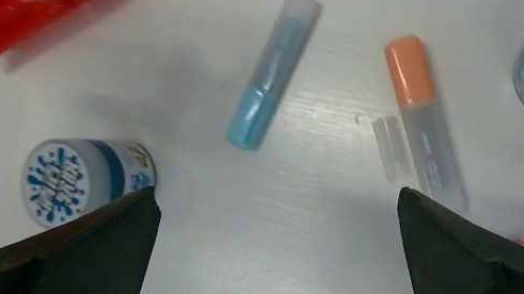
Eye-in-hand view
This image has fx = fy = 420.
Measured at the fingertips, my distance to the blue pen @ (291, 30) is 17.6 cm.
